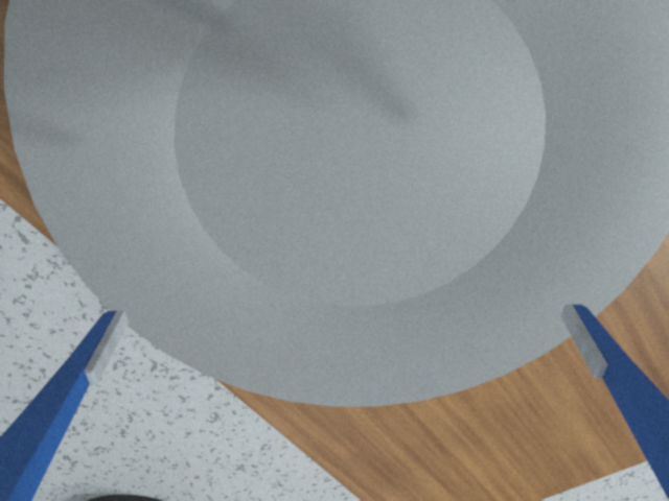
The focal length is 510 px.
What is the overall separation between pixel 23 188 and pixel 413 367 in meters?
0.170

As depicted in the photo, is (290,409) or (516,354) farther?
(290,409)

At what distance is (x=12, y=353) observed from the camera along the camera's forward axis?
234mm

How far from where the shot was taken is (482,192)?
0.605 ft

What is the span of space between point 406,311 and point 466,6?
0.380 ft

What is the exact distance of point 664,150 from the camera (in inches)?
6.52

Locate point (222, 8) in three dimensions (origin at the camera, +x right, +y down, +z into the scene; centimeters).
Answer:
(-3.4, -7.3, 15.2)

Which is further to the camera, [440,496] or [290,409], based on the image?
[440,496]

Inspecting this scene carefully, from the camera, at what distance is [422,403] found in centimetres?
24.9

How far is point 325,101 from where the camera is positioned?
16.7cm

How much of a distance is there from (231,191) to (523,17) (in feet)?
0.364

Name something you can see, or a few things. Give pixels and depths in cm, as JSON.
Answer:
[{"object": "plate", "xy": [346, 177], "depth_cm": 18.1}]

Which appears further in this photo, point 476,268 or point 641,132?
point 476,268

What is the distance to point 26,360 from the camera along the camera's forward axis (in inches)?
9.29

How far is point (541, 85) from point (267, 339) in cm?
14.1

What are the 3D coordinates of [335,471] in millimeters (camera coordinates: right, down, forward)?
(0, 121, 278)

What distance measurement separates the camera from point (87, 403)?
0.251 metres

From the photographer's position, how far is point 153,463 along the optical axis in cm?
27.7
